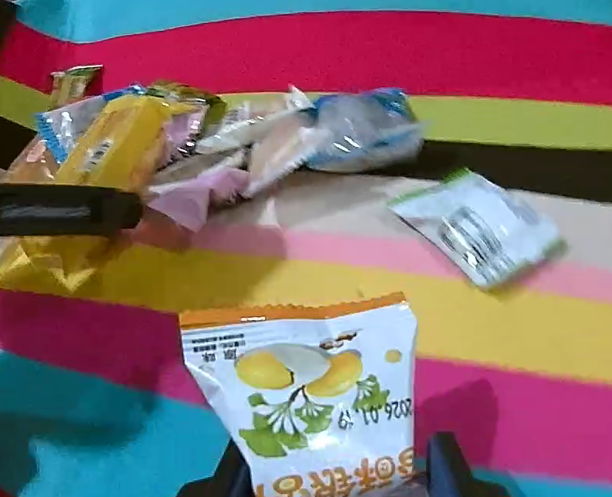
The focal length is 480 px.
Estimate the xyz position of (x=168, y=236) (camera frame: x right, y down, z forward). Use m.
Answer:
(-0.076, -0.008, 0.254)

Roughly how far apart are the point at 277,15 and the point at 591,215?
0.861 ft

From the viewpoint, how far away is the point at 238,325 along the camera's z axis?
107 mm

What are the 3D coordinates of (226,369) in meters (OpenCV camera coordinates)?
(-0.018, 0.027, 0.105)

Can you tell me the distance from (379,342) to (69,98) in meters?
0.405

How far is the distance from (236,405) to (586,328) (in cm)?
13.9

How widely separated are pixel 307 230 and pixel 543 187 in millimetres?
131

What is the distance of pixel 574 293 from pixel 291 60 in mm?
253

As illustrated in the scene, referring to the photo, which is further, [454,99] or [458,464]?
[454,99]

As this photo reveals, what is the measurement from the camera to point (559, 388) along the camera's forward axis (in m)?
0.146

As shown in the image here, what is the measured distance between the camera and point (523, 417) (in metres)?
0.141

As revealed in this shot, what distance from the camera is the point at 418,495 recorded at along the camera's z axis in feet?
0.351

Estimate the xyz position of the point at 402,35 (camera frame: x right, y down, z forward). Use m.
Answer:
(0.063, -0.150, 0.301)

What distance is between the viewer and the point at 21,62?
0.372 meters

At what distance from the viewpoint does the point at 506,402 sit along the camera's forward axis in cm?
14.7

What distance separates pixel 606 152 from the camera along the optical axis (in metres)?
0.235

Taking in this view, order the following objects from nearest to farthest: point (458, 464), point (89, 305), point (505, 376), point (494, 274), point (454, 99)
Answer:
point (458, 464) < point (505, 376) < point (494, 274) < point (89, 305) < point (454, 99)

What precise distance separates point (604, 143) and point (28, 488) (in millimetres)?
341

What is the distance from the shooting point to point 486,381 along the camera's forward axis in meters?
0.155

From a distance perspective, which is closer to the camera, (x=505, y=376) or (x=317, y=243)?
(x=505, y=376)

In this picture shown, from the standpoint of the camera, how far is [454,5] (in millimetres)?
285

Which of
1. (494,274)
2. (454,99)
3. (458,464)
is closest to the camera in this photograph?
(458,464)

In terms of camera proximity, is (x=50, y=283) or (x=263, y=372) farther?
(x=50, y=283)
